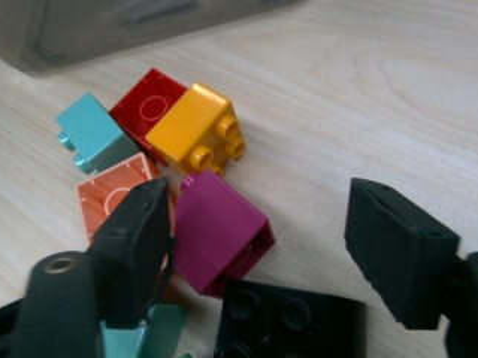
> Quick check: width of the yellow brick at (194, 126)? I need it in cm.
Approximately 3.3 cm.
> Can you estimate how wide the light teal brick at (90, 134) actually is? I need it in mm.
20 mm
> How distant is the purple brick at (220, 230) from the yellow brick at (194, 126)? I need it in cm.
Around 4.6 cm, point to point.
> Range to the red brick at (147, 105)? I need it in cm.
It's about 14.6 cm away.
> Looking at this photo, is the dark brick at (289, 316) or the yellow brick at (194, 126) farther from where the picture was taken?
The yellow brick is further.
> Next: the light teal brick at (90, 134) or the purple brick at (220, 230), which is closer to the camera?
Pretty sure it's the purple brick.
